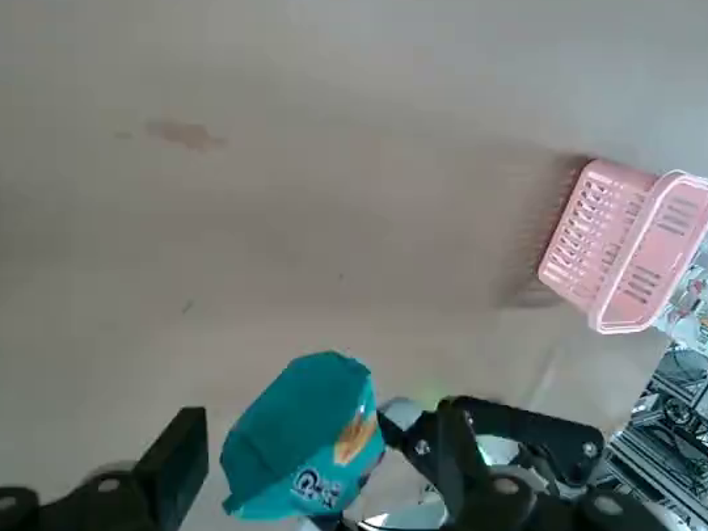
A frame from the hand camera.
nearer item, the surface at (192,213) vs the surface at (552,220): surface at (192,213)
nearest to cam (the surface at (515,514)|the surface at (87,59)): surface at (515,514)
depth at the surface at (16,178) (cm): 45
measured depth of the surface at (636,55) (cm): 79
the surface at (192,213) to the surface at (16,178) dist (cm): 16
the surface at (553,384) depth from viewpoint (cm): 115
